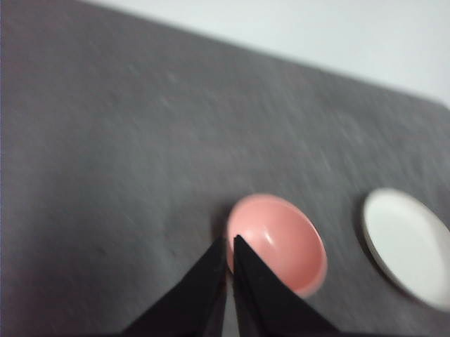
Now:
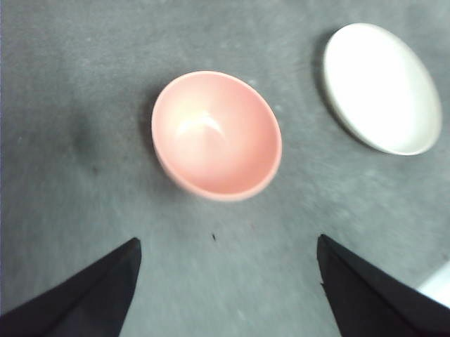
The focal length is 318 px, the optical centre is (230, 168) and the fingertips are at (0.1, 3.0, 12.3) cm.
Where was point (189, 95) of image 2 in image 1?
[255, 212]
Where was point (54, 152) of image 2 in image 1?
[146, 236]
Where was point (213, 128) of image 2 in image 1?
[269, 242]
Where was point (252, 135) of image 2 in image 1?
[301, 253]
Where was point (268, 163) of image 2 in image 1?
[314, 276]
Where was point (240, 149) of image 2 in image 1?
[290, 263]
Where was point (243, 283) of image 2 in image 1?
out of view
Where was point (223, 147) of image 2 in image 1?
[276, 259]
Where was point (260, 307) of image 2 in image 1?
out of view
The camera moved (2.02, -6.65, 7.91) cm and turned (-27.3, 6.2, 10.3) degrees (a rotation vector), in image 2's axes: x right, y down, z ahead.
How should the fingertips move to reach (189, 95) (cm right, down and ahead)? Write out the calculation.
Same point in image 1: (255, 212)
Lens distortion: small
Corrected for the turn = (255, 212) rotated by (27.3, -6.2, -10.3) degrees = (214, 54)
Parallax in y = 54 - 95 = -41 px
Pixels from centre = 54 - 168 = -114 px
Depth = (focal length · move down - pixels from centre · move ahead) / parallax = (318 · (-6.65) - (-114) · 7.91) / (-41) = (-2114.7 - (-901.74)) / (-41) = -1212.96 / (-41) = 29.6 cm
Right of the camera = (x - centre x) · depth / focal length = (189 - 230) · 29.6 / 318 = -3.8 cm
Down from the camera = (y - centre y) · depth / focal length = (95 - 168) · 29.6 / 318 = -6.8 cm
Offset = (right, down, depth) - fingertips = (-3.8, -6.8, 29.6) - (0.1, 3.0, 12.3) = (-3.9, -9.8, 17.3) cm
Is that point where the fingertips would close? no
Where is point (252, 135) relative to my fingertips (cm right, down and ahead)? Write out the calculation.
Same point in image 1: (301, 253)
Lens distortion: small
Corrected for the turn = (301, 253) rotated by (27.3, -6.2, -10.3) degrees = (265, 88)
Parallax in y = 88 - 135 = -47 px
Pixels from centre = 88 - 168 = -80 px
Depth = (focal length · move down - pixels from centre · move ahead) / parallax = (318 · (-6.65) - (-80) · 7.91) / (-47) = (-2114.7 - (-632.8)) / (-47) = -1481.9 / (-47) = 31.5 cm
Right of the camera = (x - centre x) · depth / focal length = (252 - 230) · 31.5 / 318 = 2.2 cm
Down from the camera = (y - centre y) · depth / focal length = (135 - 168) · 31.5 / 318 = -3.3 cm
Offset = (right, down, depth) - fingertips = (2.2, -3.3, 31.5) - (0.1, 3.0, 12.3) = (2.1, -6.3, 19.2) cm
Is that point where the fingertips would close? no
